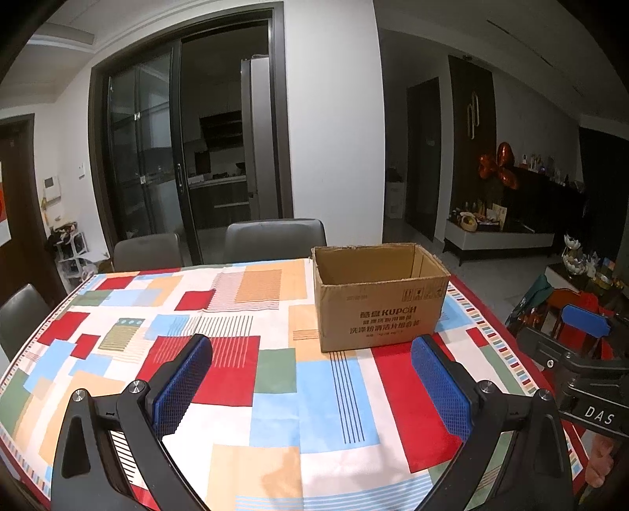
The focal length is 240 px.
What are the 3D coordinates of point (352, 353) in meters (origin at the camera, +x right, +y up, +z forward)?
(0.075, -0.161, 0.427)

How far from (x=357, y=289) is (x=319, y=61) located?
56.25 inches

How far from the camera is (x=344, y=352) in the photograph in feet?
1.416

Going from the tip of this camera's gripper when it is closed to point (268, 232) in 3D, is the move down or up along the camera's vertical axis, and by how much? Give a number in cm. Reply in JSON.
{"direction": "up", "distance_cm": 16.1}

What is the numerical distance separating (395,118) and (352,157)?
2.515 meters

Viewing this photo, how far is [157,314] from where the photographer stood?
1.783 ft

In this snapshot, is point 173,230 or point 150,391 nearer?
point 150,391

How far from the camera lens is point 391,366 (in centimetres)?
39.1

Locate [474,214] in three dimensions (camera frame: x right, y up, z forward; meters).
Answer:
(1.752, 0.572, 2.131)

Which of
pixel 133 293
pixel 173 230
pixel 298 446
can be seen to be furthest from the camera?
pixel 173 230

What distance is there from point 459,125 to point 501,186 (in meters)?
0.886

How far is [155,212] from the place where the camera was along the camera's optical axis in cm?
150.4

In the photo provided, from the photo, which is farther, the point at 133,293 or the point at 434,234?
the point at 434,234

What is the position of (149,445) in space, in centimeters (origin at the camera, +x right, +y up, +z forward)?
(-4.6, -5.1, 4.3)

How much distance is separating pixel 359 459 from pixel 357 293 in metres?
0.249

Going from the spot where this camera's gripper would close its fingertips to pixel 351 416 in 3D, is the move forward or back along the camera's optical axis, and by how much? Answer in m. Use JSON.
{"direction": "forward", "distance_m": 0.178}

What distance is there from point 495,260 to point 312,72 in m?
2.677

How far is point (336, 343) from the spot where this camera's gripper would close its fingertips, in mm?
310

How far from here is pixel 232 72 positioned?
2.358 m

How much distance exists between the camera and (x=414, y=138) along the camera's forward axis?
2.861 m

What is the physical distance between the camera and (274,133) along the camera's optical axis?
1.295m

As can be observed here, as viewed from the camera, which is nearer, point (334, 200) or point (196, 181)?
point (334, 200)

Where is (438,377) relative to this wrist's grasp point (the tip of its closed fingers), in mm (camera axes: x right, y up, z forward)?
(52, -10, -49)

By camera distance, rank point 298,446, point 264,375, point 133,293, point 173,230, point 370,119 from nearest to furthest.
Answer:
1. point 298,446
2. point 264,375
3. point 133,293
4. point 370,119
5. point 173,230

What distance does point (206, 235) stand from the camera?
3.232 meters

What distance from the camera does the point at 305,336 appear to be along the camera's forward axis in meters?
0.477

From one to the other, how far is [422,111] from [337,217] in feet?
7.735
